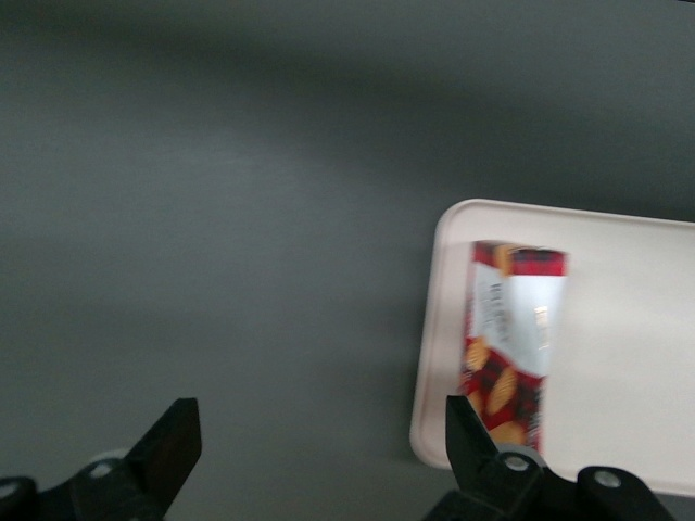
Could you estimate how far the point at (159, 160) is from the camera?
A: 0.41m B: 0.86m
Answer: A
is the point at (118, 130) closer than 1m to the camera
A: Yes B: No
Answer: A
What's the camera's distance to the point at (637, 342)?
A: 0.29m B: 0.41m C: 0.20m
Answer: B
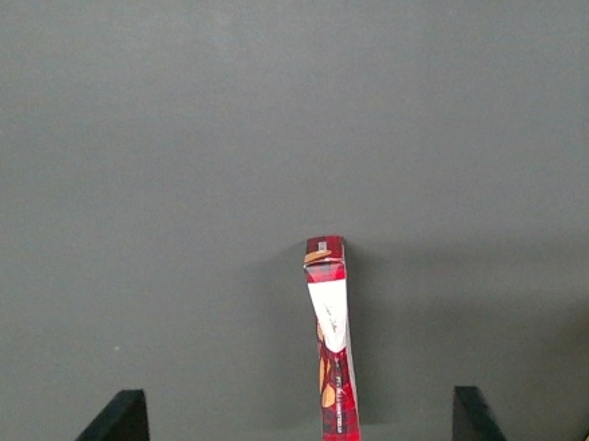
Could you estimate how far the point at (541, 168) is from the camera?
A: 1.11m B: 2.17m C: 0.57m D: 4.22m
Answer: C
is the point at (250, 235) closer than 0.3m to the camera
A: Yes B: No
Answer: B
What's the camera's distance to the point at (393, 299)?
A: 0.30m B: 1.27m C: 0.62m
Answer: C
